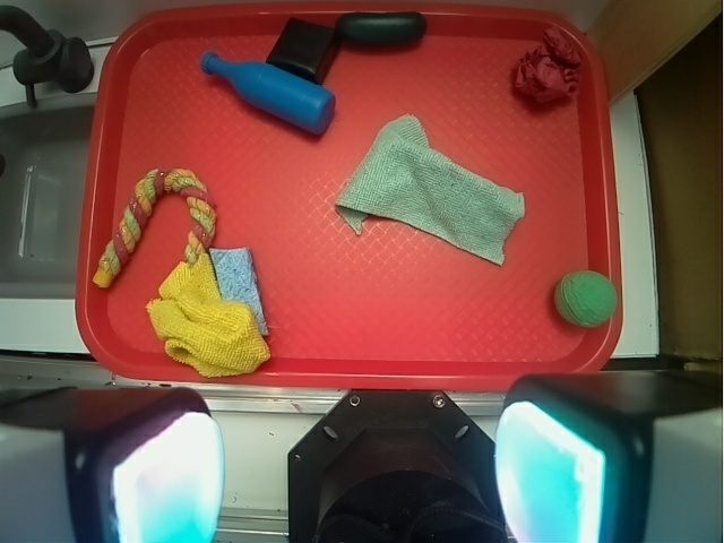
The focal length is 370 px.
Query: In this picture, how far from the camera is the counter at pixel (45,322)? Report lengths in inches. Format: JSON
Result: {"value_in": 11.3}
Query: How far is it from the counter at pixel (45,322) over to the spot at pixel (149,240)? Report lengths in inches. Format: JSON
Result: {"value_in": 4.4}
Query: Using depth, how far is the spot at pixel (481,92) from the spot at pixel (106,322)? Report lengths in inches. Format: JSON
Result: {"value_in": 13.8}
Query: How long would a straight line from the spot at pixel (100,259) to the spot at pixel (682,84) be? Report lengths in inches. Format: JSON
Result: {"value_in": 18.2}
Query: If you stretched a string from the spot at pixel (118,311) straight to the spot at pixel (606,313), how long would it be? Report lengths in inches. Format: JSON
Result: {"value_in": 14.0}
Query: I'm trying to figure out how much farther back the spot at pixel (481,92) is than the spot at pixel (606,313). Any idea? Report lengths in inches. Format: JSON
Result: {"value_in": 2.2}
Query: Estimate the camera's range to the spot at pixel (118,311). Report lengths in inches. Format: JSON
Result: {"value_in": 11.3}
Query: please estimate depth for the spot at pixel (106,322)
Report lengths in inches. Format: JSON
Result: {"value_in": 11.1}
